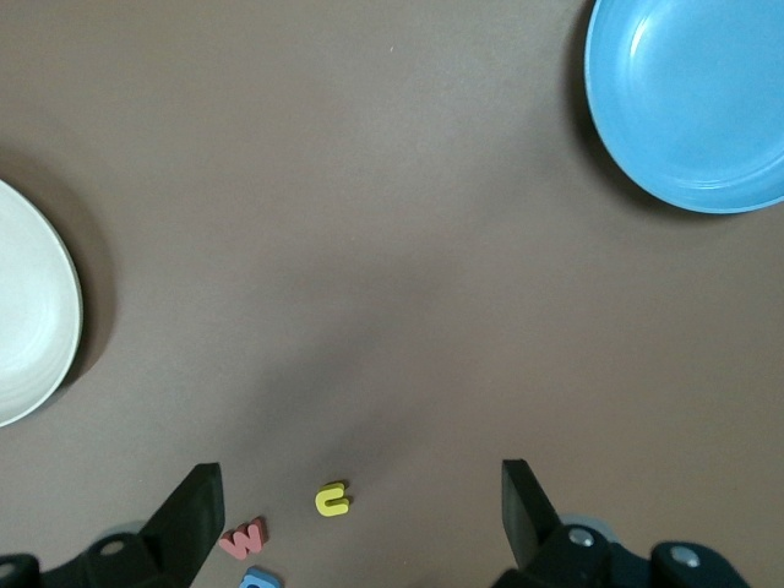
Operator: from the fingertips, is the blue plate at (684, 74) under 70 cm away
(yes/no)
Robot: yes
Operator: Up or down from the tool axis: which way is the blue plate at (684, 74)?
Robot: up
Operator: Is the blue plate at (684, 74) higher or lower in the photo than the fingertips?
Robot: higher
